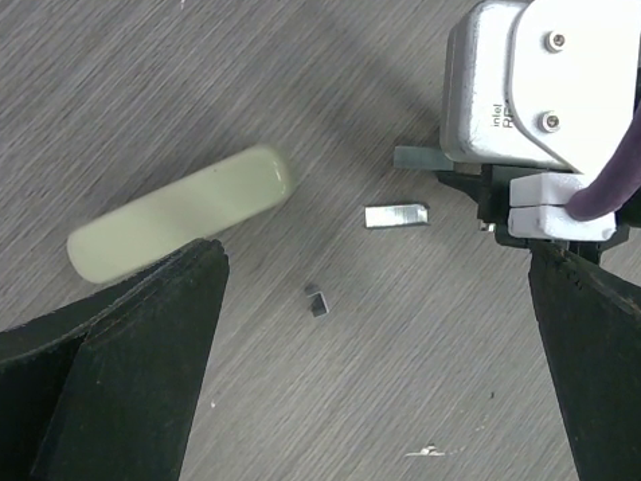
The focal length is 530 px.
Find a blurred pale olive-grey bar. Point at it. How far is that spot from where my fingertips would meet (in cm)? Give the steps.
Where the fingertips would meet: at (374, 251), depth ≈ 14.9 cm
Blurred pale olive-grey bar: at (178, 214), depth ≈ 22.7 cm
Forward = object depth - fingertip depth = 22.7 - 14.9 = 7.8 cm
Right of the fingertips ≈ -8.7 cm
Down from the fingertips ≈ -0.6 cm
Straight-line distance = √(forward² + right² + down²) = √(7.8² + (-8.7)² + (-0.6)²) = 11.7 cm
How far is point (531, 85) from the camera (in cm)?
12.5
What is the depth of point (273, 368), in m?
0.28
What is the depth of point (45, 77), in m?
0.26
